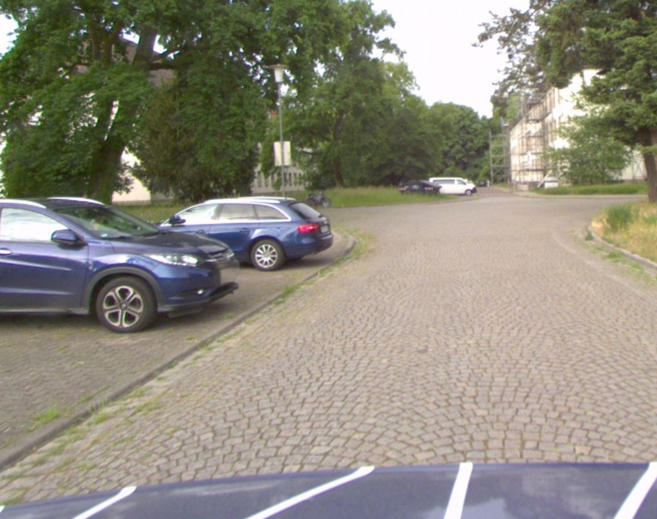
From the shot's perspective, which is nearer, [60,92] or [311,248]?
[311,248]

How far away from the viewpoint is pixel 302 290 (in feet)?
33.9

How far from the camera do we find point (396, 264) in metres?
12.4

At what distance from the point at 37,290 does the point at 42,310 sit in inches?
9.1

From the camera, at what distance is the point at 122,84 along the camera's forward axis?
2522 centimetres

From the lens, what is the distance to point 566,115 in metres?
50.0

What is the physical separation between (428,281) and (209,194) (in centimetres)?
4260

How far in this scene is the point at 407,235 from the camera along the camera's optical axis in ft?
58.7

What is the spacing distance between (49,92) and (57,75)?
4190 mm

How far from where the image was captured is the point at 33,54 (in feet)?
98.9

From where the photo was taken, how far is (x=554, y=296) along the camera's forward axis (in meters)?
7.62

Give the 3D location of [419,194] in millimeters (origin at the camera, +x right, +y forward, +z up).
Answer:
(7578, 44580, 5097)

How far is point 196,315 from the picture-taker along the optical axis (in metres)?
7.39

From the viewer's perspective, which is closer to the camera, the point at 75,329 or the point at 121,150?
the point at 75,329

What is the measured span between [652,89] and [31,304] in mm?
16637

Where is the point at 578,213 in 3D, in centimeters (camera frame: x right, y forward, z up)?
(1129, 2340, 192)

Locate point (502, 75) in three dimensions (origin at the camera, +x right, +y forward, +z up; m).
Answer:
(6.99, 20.91, 7.32)

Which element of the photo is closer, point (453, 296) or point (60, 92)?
point (453, 296)

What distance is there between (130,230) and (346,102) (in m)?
54.2

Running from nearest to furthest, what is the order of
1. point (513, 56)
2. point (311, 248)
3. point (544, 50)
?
point (311, 248) < point (544, 50) < point (513, 56)

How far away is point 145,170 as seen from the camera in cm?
4860

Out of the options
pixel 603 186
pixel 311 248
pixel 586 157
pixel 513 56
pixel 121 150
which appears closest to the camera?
pixel 311 248

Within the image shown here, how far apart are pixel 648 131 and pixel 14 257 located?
1806 centimetres
